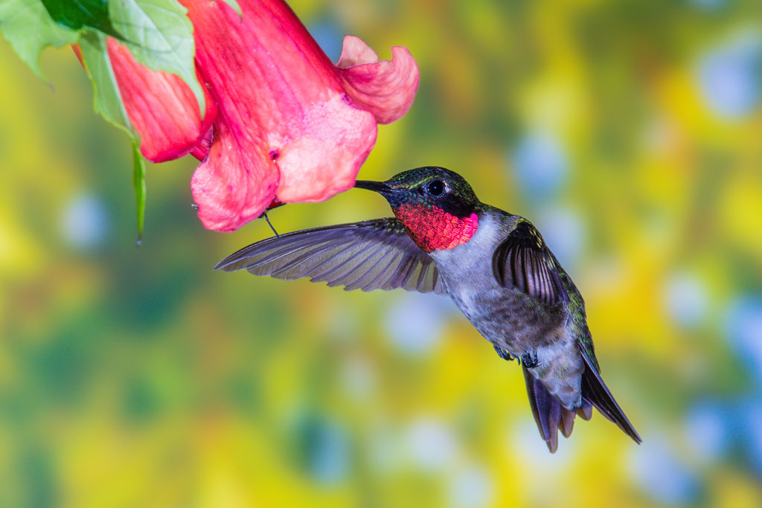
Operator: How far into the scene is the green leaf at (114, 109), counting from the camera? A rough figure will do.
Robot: about 188 millimeters
